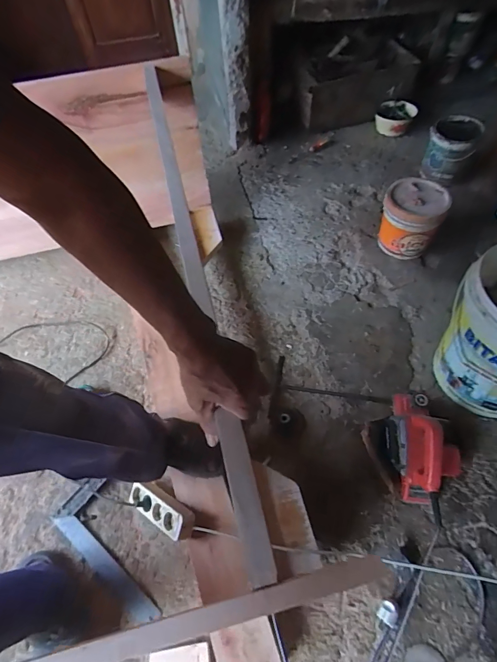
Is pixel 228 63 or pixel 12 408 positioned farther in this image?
pixel 228 63

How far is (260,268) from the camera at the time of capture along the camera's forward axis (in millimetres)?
1365

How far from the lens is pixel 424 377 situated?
1.08 m

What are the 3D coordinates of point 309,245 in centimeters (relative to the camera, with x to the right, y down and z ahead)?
(22.5, -31.4, 141.5)

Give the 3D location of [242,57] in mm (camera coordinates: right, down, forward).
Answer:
(-22, -1012, 1424)

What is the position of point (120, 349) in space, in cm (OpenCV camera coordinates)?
(-40.5, 5.7, 122.0)

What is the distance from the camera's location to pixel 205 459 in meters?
0.91

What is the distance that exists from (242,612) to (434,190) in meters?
1.30

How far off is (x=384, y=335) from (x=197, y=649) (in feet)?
2.92

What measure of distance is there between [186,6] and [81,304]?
59.19 inches

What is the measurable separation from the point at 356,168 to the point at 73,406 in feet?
5.08

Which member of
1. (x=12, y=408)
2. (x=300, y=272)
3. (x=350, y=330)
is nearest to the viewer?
(x=12, y=408)

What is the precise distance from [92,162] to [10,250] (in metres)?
1.16

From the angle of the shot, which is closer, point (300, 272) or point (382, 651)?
point (382, 651)

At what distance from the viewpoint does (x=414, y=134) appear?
5.607ft

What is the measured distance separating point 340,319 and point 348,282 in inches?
6.54

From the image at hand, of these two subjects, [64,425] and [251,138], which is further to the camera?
[251,138]

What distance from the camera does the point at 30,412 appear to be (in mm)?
433

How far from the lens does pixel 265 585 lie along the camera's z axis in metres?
0.37

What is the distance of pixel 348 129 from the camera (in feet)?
5.68

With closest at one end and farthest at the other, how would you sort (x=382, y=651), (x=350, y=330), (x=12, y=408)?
(x=12, y=408) → (x=382, y=651) → (x=350, y=330)

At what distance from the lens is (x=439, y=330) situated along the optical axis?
1.15 metres

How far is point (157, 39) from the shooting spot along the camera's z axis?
80.44 inches
